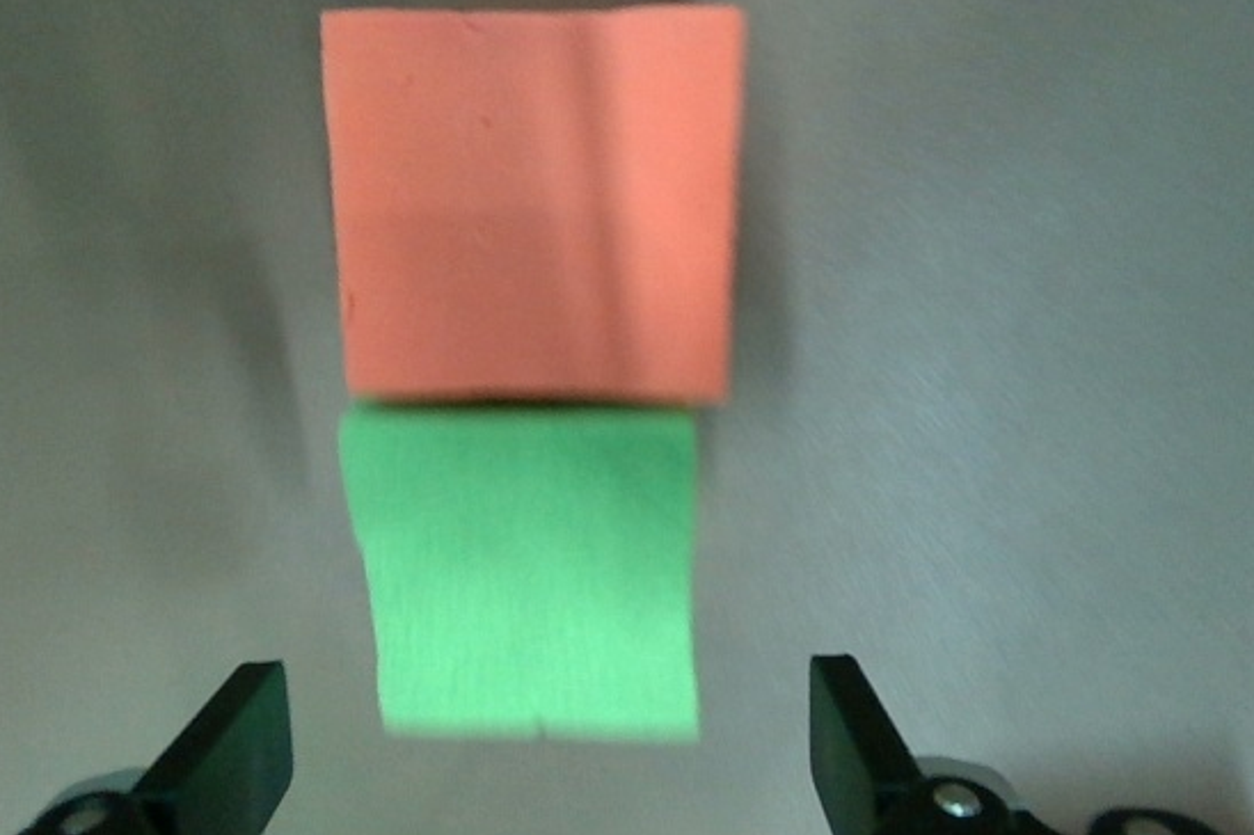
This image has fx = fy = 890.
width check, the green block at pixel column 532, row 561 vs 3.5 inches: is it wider nope
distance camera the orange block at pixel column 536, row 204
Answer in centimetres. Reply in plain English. The z-distance from the camera to the orange block at pixel column 536, row 204 is 13.4 centimetres.
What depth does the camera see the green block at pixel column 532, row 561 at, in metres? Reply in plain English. From where the picture was taken, the green block at pixel column 532, row 561 is about 0.151 metres away.
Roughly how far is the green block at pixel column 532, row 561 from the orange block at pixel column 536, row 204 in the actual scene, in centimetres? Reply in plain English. The segment joining the green block at pixel column 532, row 561 and the orange block at pixel column 536, row 204 has a length of 6.1 centimetres.
